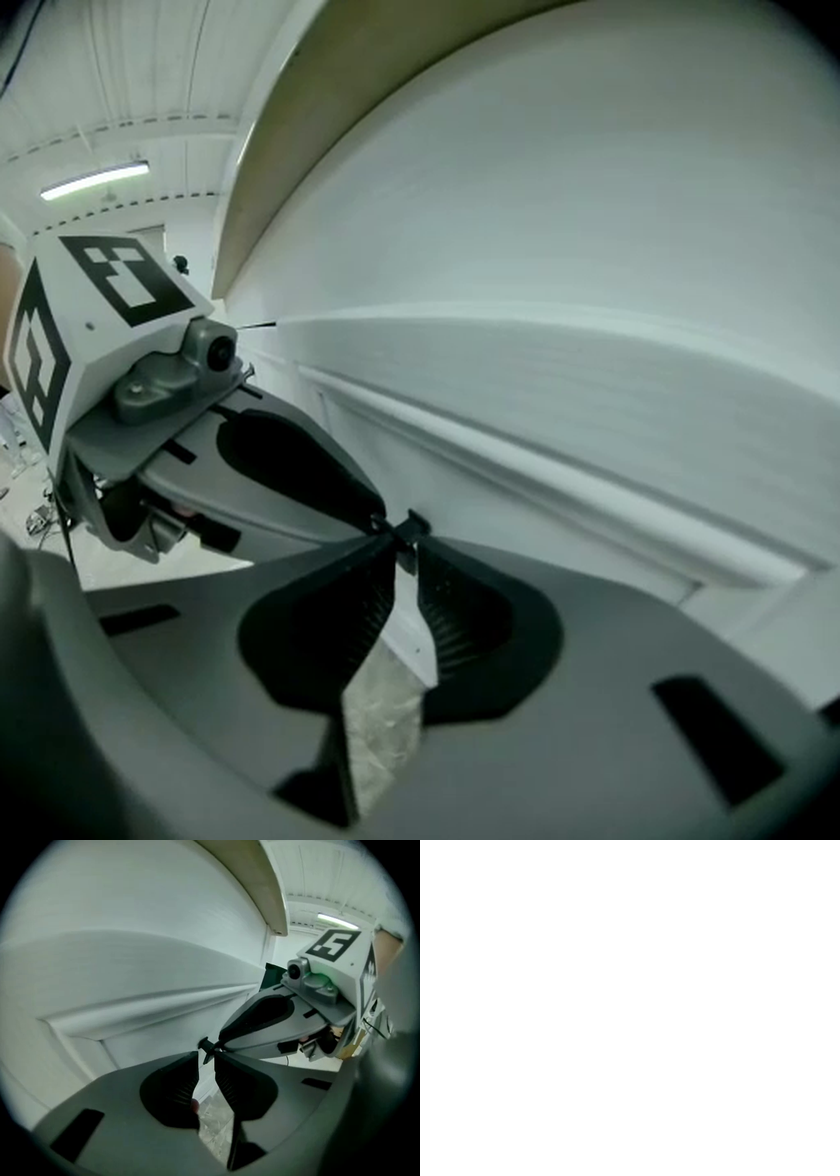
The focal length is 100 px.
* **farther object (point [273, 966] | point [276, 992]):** Point [273, 966]
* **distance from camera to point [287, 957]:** 2826 millimeters
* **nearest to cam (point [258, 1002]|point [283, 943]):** Point [258, 1002]
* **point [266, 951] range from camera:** 194 millimeters
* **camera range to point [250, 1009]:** 113 millimeters
